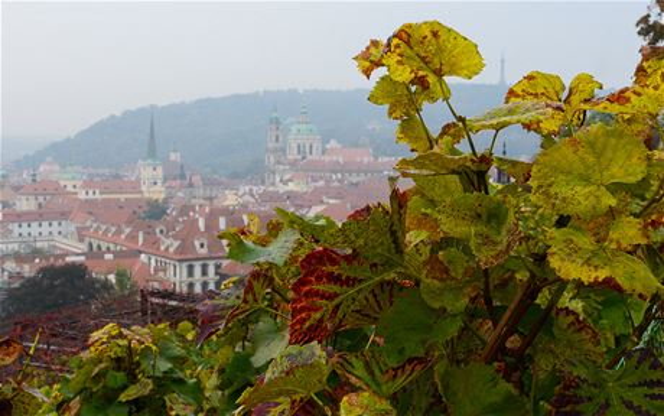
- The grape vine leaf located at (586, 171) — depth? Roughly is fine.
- ~1.4 m
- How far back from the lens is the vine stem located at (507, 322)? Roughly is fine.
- ~1.4 m
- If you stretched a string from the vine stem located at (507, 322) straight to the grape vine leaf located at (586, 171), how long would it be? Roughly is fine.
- ~0.2 m
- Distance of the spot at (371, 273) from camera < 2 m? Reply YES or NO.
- YES
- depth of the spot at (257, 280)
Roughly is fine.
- ~1.4 m
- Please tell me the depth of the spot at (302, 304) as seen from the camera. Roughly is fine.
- ~1.4 m
